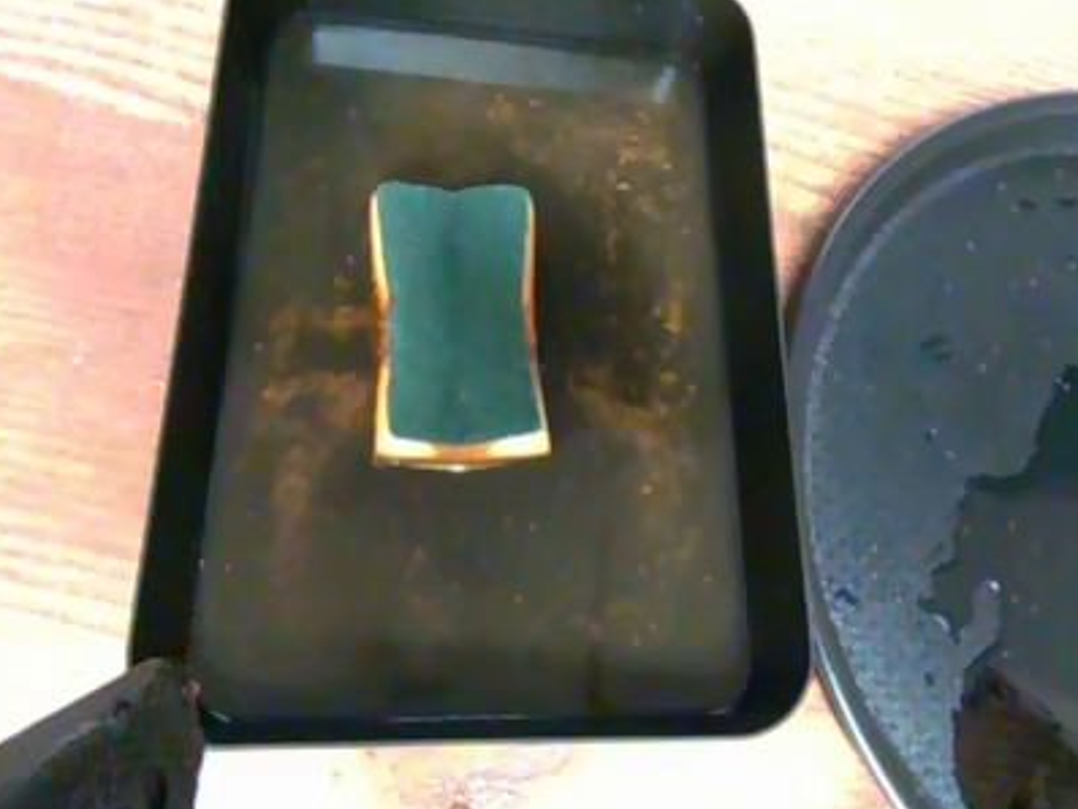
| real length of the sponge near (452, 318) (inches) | 4 |
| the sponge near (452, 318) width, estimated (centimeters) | 5 |
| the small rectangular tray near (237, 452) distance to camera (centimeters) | 28 |
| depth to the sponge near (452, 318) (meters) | 0.28 |
